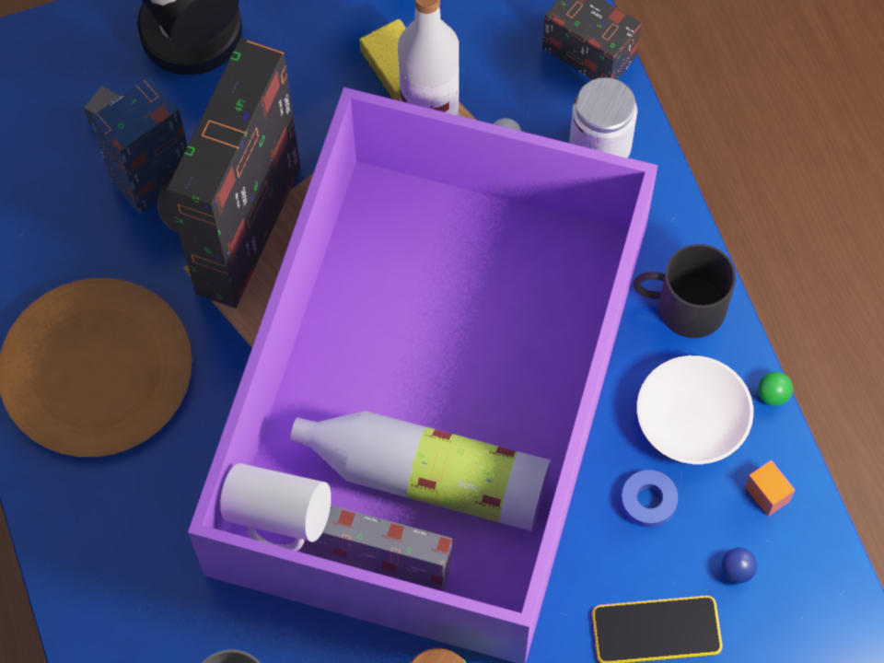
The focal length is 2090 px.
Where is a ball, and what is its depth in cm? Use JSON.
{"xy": [738, 564], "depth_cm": 247.9}
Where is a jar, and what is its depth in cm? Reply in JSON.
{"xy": [604, 117], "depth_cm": 263.8}
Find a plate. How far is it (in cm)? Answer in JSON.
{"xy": [95, 367], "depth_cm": 262.5}
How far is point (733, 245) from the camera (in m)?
3.512
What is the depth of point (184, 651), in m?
2.484
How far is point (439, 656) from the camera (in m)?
2.370
